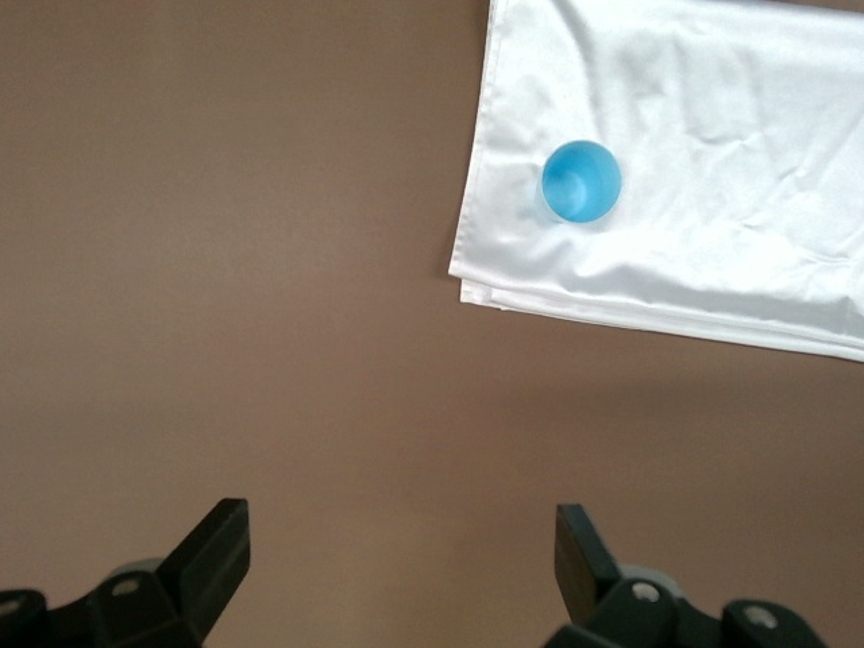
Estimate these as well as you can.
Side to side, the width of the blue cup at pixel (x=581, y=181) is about 7.2 cm.
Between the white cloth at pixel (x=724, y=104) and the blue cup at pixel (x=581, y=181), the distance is 21.0 cm.
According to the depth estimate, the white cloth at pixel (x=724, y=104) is 55.0 cm from the camera.
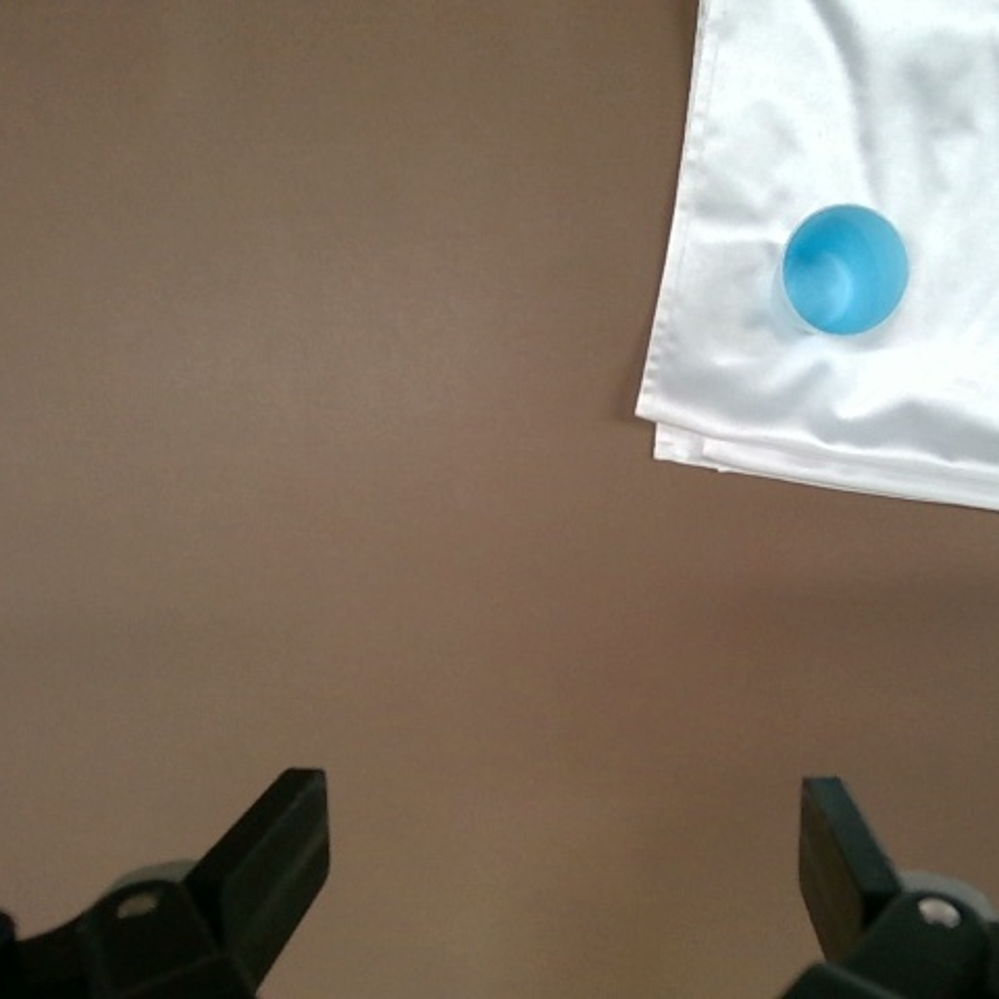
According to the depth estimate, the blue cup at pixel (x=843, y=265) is 47.0 cm from the camera.
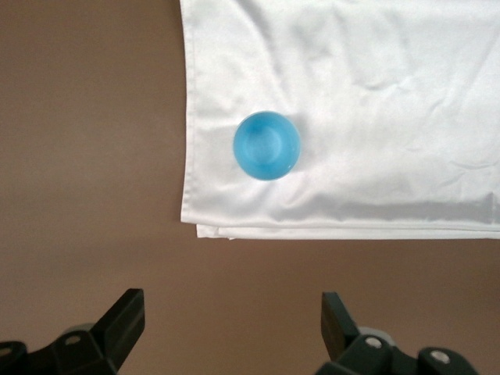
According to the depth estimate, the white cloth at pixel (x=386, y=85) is 40.5 cm from the camera.
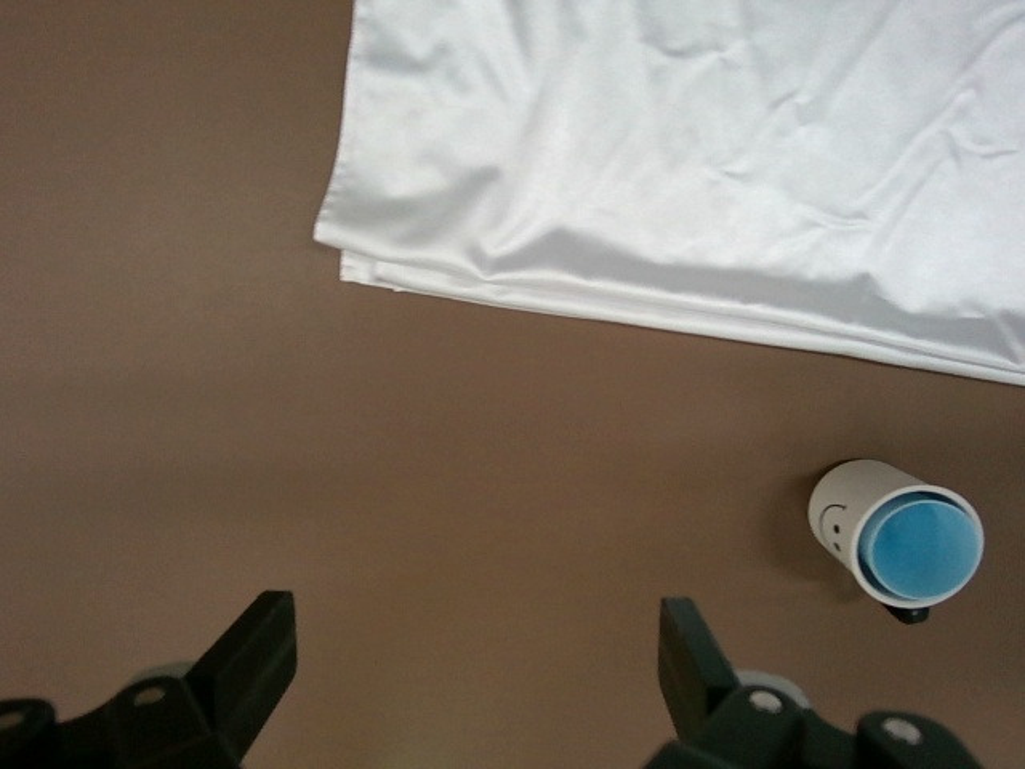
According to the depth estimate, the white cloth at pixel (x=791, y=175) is 48.4 cm from the camera.
